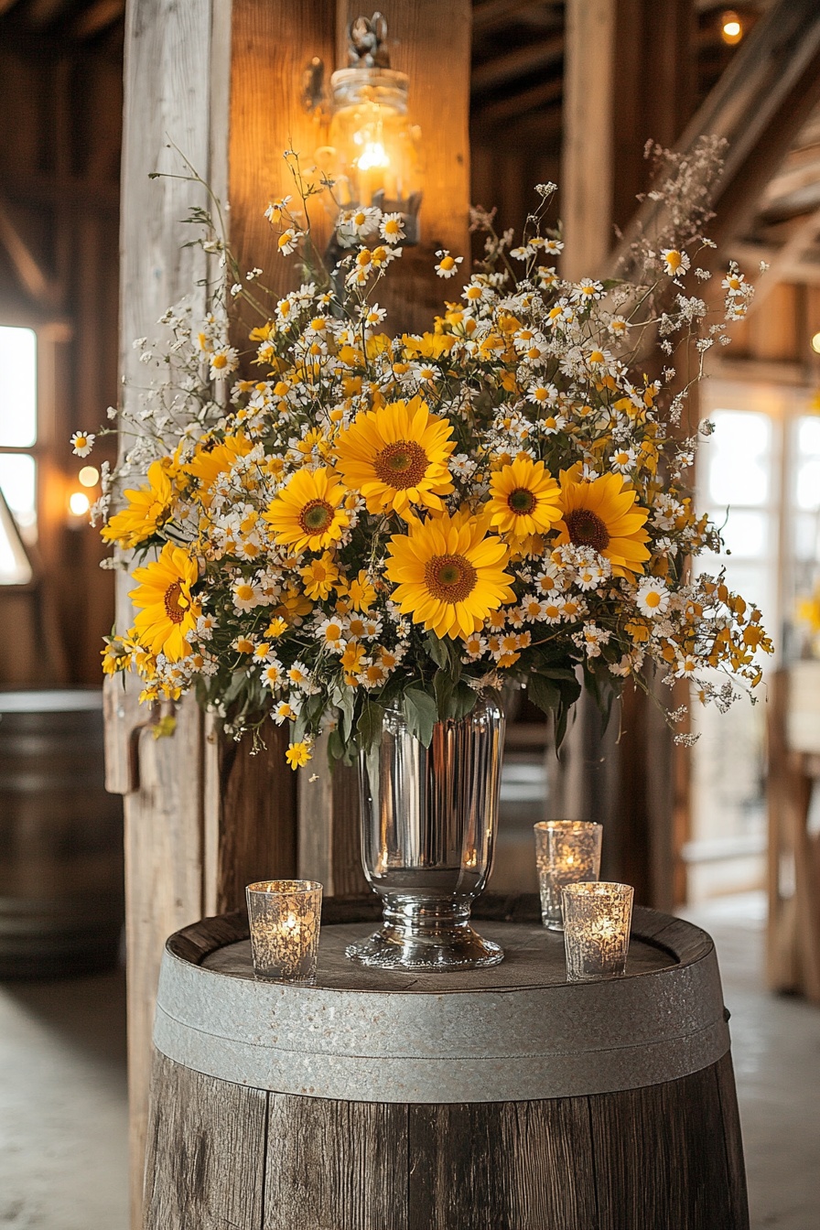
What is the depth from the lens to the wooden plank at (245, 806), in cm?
195.3
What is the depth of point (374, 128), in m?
1.889
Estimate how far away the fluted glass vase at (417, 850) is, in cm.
147.1
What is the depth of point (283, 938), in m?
1.361
